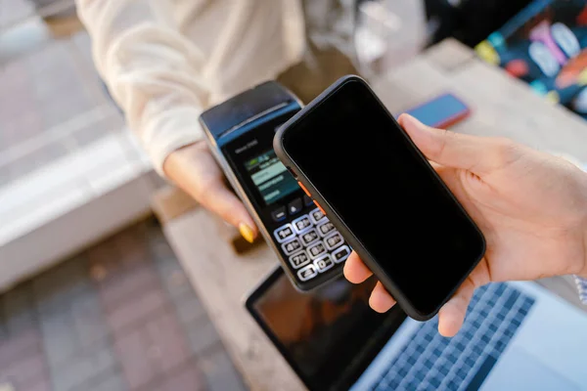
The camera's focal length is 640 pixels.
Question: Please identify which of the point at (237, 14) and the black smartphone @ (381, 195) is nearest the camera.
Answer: The black smartphone @ (381, 195).

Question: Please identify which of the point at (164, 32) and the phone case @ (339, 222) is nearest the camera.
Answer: The phone case @ (339, 222).

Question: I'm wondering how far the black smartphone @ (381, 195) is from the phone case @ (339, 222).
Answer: 0.036 metres.

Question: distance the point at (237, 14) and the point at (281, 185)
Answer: 0.152 metres.

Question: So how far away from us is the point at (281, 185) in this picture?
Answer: 0.438 metres.

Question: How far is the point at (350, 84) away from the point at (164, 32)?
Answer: 0.161 metres.

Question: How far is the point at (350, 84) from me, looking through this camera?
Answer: 0.393 metres.

